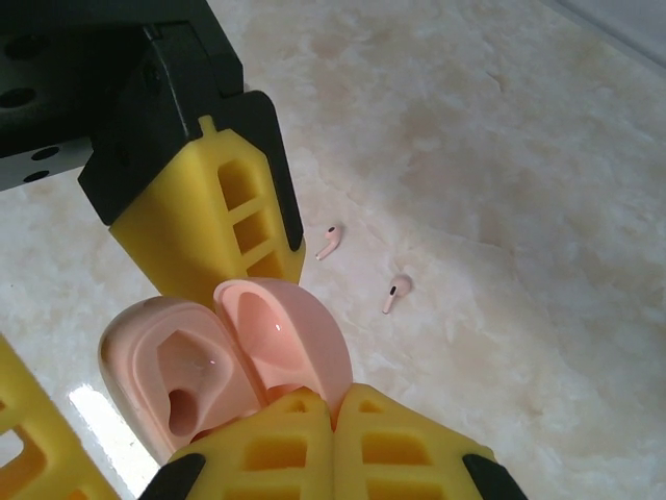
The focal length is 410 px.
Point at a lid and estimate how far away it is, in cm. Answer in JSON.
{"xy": [281, 333], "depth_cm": 8.3}
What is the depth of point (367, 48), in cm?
42.7
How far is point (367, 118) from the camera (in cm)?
40.0
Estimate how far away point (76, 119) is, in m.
0.09
